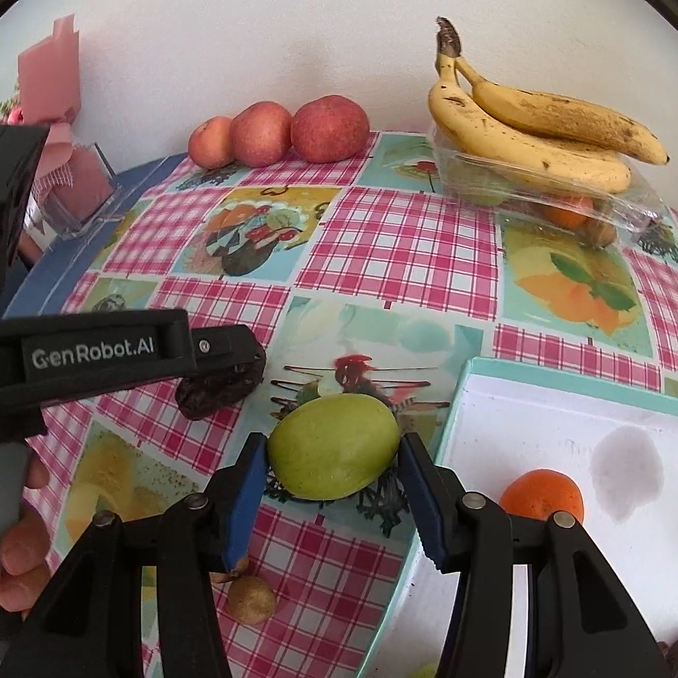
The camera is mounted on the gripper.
Input: For the larger green fruit seen at [333, 446] to have a smaller x coordinate than the dark wrinkled fruit seen at [200, 396], which way must the x-axis increase across the image: right or left?
Output: left
Input: To have a horizontal scan of the image reach the dark wrinkled fruit seen at [200, 396] only after the larger green fruit seen at [333, 446], should it begin at the right or left edge?
Output: right
Input: With two side-by-side cameras at this spot, which would have the bigger pixel offset between views: the dark wrinkled fruit seen at [200, 396] or the larger green fruit seen at [333, 446]?
Output: the larger green fruit
